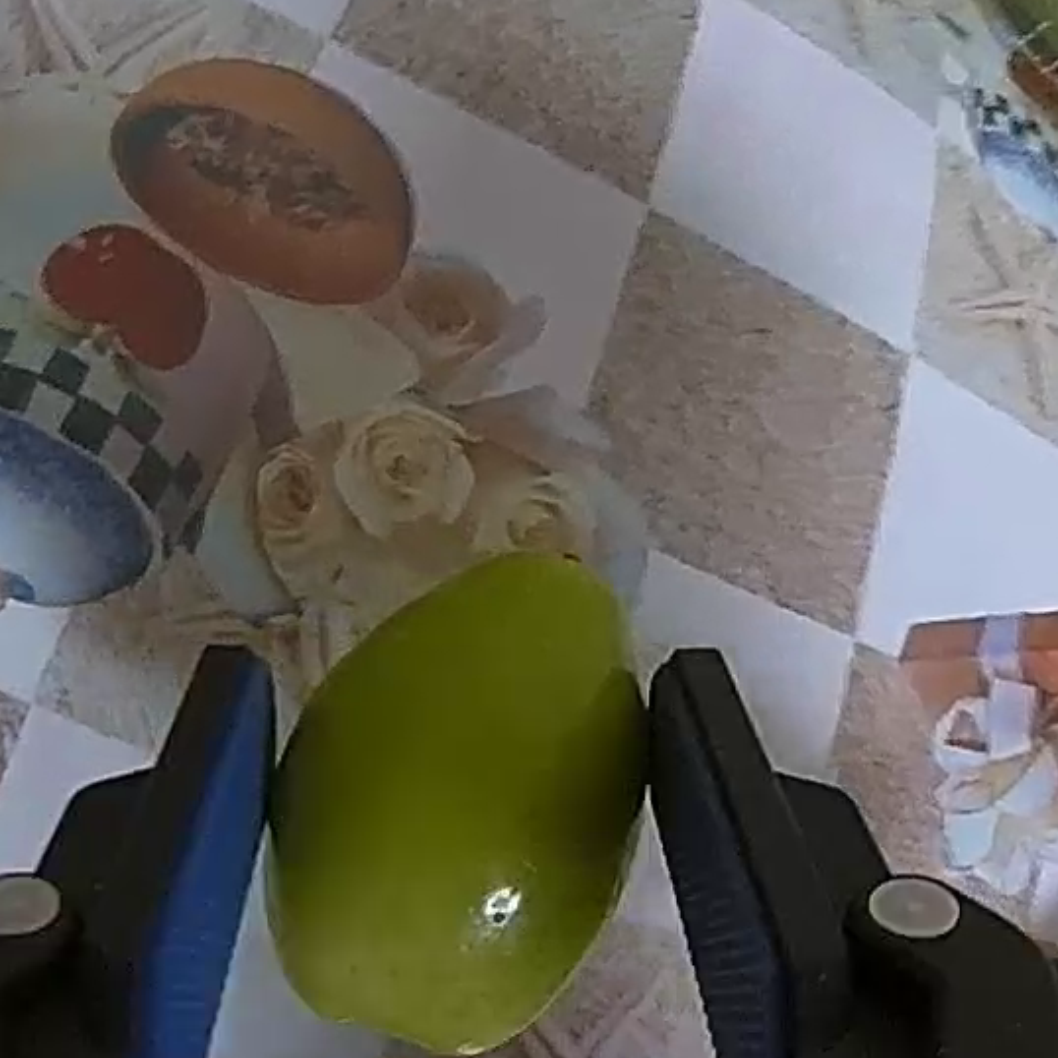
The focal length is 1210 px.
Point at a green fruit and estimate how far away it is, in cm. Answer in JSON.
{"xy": [463, 773], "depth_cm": 10.3}
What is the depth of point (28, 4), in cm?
18.8
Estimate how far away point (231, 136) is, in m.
0.195
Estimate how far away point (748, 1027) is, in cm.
7.4
